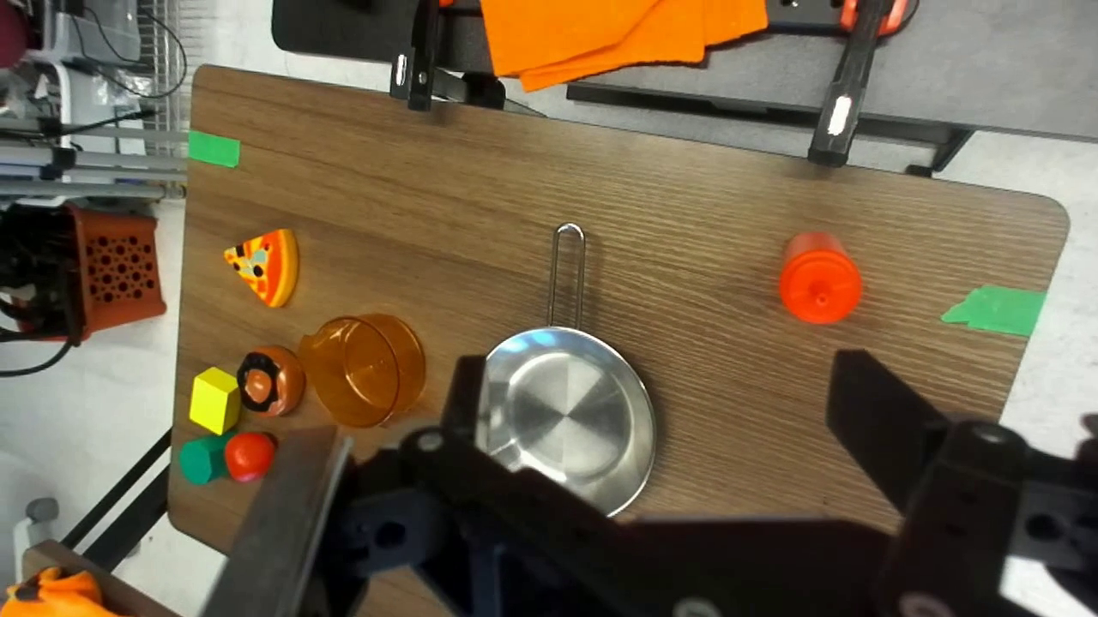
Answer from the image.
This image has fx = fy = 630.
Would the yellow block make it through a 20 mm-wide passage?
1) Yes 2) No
2

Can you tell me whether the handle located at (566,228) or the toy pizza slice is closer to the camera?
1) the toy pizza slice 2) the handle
2

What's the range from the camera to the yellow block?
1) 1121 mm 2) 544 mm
2

